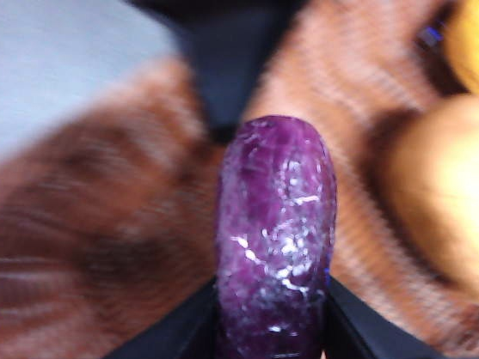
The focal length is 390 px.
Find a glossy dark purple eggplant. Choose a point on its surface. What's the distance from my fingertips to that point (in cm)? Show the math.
Where the fingertips would meet: at (271, 285), depth ~ 13.3 cm
Glossy dark purple eggplant: at (274, 250), depth ~ 9.0 cm
Forward = object depth - fingertip depth = 9.0 - 13.3 = -4.3 cm
Right of the fingertips ~ 0.1 cm
Down from the fingertips ~ -1.7 cm
Total distance = sqrt(forward**2 + right**2 + down**2) = sqrt((-4.3)**2 + 0.1**2 + (-1.7)**2) = 4.6 cm
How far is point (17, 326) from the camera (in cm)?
15.4
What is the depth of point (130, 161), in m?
0.168
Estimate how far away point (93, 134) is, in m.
0.161
